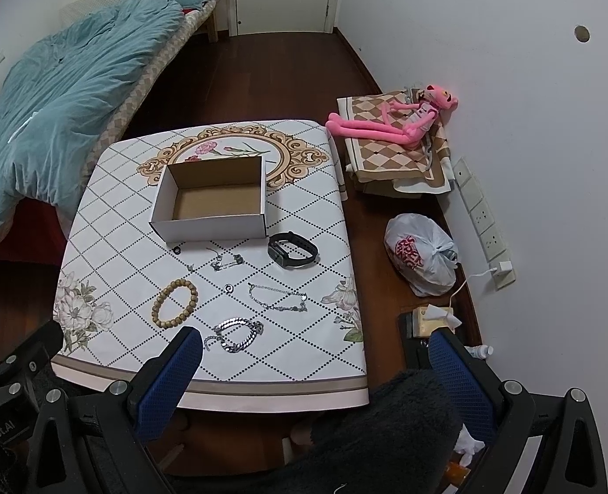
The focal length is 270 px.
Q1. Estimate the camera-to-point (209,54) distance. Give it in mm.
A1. 1631 millimetres.

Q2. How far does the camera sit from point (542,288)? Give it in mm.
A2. 472 millimetres.

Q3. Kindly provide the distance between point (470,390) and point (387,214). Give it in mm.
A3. 989 millimetres.

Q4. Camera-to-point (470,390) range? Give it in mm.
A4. 68 millimetres.

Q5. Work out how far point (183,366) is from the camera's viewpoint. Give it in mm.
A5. 90 millimetres.

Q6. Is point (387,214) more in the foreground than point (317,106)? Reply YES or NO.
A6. YES.

